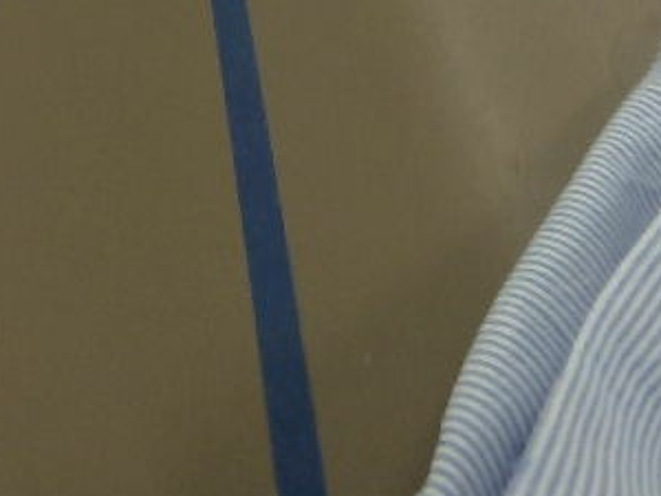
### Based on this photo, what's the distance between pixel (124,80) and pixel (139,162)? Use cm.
Approximately 2.8 centimeters

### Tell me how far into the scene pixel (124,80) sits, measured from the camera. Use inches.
Approximately 10.9 inches

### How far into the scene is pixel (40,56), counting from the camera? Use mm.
Approximately 284 millimeters

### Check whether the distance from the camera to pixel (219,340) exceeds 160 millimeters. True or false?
True

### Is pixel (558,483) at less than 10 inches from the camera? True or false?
True

